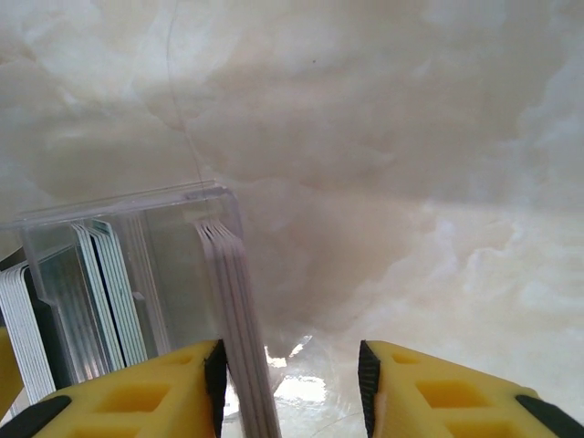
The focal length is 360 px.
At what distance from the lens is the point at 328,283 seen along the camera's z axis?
5.88 inches

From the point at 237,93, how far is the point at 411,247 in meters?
0.092

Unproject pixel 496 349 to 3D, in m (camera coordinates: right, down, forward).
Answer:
(0.085, 0.052, 0.147)

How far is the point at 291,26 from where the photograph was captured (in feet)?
0.439

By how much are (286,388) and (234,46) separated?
0.144 metres

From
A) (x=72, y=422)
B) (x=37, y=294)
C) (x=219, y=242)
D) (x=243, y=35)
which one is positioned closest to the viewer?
(x=72, y=422)

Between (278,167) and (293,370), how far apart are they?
88 mm

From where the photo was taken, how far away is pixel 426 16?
5.09 inches

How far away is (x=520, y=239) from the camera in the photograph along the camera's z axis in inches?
5.49

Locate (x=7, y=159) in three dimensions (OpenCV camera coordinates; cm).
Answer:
(-12.2, -2.7, 15.3)

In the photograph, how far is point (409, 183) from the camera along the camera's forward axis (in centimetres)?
14.0

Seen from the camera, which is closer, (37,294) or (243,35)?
(37,294)

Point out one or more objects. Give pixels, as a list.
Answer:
- clear tray (119, 208)

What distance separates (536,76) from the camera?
0.129m

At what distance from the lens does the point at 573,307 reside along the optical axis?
5.58 inches

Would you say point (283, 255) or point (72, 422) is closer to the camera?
point (72, 422)

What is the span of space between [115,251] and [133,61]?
3.04 inches

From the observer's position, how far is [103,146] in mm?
148
